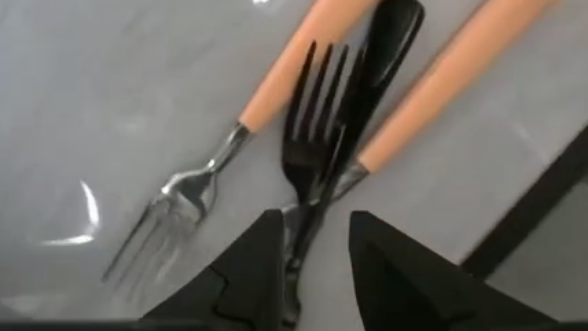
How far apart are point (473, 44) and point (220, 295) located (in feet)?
0.552

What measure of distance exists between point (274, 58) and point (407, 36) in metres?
0.057

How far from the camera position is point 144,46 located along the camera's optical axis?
0.176 metres

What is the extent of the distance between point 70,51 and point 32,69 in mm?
17

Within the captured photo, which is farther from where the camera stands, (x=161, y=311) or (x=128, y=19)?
(x=128, y=19)

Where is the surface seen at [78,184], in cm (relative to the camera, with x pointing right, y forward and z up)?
(-9.5, 19.3, -0.9)

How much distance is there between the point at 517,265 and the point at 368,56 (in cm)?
14.9

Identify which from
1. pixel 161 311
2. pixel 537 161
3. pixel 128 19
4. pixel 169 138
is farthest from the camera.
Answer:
pixel 537 161

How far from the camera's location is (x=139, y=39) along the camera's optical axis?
0.174 m

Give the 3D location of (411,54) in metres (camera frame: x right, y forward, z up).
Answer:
(0.051, 0.194, 0.048)

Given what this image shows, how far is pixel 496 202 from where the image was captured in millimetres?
230

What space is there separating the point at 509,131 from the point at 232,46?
136 mm

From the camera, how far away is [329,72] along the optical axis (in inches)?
7.37

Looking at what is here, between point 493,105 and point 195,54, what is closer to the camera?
point 195,54

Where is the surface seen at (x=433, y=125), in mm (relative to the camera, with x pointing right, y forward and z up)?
(64, 208, 19)

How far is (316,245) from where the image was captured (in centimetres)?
22.3

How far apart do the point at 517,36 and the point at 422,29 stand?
44 millimetres

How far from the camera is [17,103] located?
6.93 inches

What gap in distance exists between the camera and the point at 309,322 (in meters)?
0.243

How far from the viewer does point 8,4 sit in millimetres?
162

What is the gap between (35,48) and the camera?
0.556ft

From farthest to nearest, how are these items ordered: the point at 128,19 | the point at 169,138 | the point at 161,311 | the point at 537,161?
the point at 537,161 → the point at 169,138 → the point at 128,19 → the point at 161,311

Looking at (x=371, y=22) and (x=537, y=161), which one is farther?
(x=537, y=161)
